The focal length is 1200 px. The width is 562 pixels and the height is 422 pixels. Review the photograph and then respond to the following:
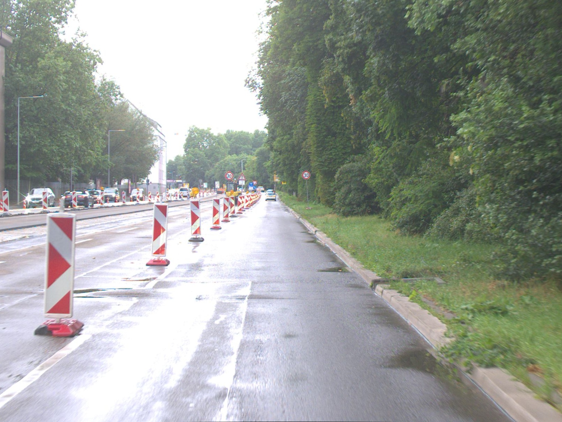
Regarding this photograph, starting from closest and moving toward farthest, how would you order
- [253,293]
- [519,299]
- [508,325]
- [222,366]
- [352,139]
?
1. [222,366]
2. [508,325]
3. [519,299]
4. [253,293]
5. [352,139]

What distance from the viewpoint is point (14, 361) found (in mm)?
10693

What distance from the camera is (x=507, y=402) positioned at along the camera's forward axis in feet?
28.1

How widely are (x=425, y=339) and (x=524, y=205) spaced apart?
529cm

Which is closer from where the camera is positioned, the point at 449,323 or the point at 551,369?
the point at 551,369

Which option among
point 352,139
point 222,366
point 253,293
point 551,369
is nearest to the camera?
point 551,369

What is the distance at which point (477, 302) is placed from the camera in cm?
1482

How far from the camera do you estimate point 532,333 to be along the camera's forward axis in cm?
1111

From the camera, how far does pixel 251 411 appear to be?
8590 millimetres

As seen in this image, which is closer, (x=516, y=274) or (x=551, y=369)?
(x=551, y=369)

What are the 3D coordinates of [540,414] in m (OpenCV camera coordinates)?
(1.73, 1.34, 8.01)

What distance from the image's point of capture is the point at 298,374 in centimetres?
1024

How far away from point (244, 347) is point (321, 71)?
170ft

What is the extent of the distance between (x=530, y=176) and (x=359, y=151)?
4583 cm

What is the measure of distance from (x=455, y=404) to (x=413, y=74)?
2298 cm

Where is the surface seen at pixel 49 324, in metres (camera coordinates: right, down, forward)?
(-2.42, 1.17, 12.60)

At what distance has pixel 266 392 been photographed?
939 centimetres

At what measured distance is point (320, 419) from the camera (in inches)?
326

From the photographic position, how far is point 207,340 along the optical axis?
1234cm

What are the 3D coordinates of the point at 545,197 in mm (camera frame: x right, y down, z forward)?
(3867, -202, 17597)

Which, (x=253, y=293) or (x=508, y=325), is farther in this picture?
(x=253, y=293)

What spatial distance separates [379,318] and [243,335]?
255 cm

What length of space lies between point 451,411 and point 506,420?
17.1 inches
